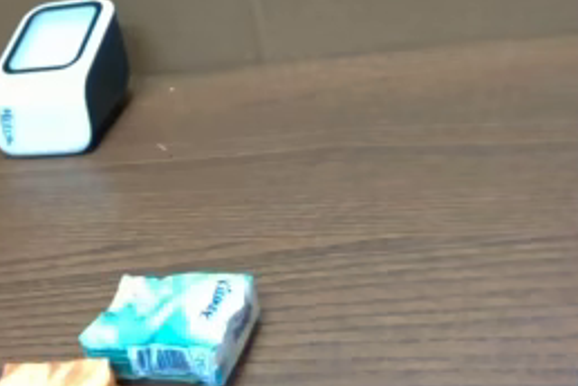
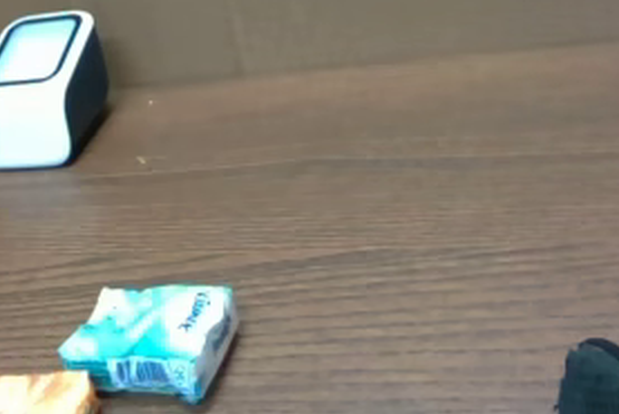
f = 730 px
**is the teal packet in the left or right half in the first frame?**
Left.

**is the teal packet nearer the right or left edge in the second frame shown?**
Left.

